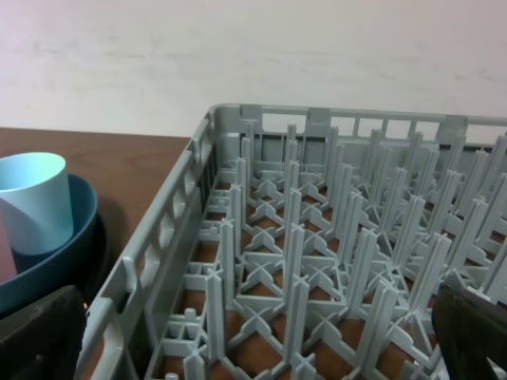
Would the fingertips overshoot the level of the big blue plate at column 44, row 268 were the gripper moved 20 centimetres forward along its axis?
(A) No
(B) Yes
=> B
the move from the big blue plate at column 44, row 268 to the pale blue cup at column 31, row 170 in camera left/right, up/down, forward/back?
(A) right: 5.8 centimetres, down: 8.3 centimetres, forward: 7.1 centimetres
(B) left: 5.8 centimetres, up: 8.3 centimetres, forward: 7.1 centimetres
(C) right: 5.8 centimetres, up: 8.3 centimetres, forward: 7.1 centimetres
(D) left: 5.8 centimetres, down: 8.3 centimetres, forward: 7.1 centimetres
=> B
